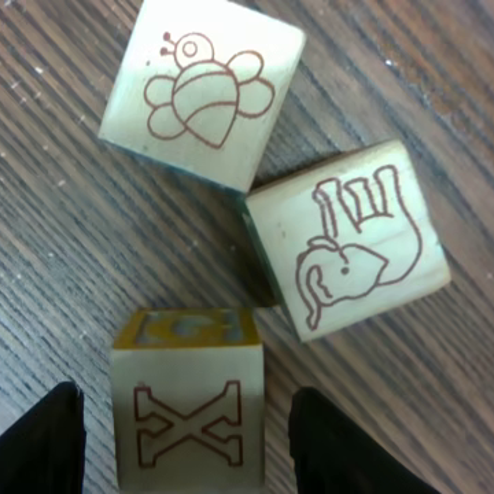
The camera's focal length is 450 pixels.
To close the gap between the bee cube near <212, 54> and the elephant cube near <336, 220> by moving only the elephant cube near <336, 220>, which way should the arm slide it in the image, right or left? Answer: left
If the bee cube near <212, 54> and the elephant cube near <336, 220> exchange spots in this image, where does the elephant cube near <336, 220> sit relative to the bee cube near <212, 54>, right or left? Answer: left
